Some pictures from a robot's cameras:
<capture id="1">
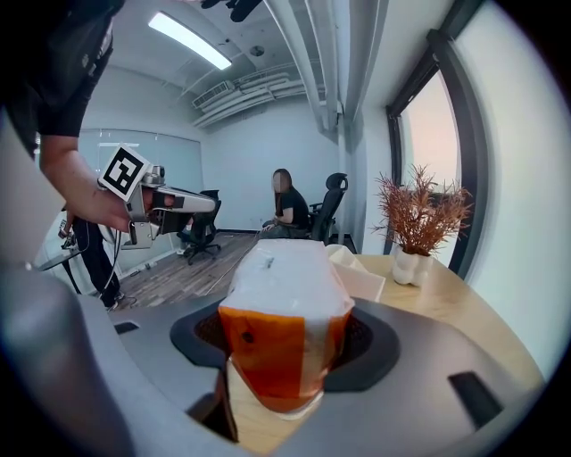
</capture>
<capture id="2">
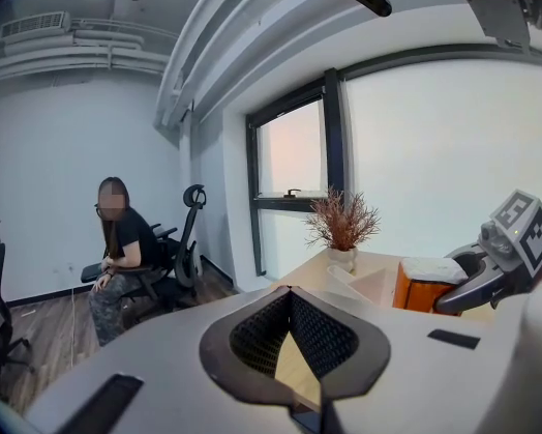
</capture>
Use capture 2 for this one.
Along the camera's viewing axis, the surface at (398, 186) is 0.70 metres out.
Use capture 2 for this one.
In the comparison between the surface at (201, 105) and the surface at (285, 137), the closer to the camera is the surface at (285, 137).
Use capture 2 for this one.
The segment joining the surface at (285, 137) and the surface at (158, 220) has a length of 1.89 metres.
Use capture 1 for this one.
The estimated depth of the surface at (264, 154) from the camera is 2.48 metres.
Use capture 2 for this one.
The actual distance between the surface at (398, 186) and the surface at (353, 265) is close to 0.58 metres.
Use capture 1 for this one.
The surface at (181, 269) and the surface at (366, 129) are 2.94 metres apart.
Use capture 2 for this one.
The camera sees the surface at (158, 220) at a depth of 1.88 metres.
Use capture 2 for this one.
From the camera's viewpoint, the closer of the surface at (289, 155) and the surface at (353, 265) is the surface at (353, 265).
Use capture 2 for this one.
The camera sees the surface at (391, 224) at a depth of 0.76 metres.
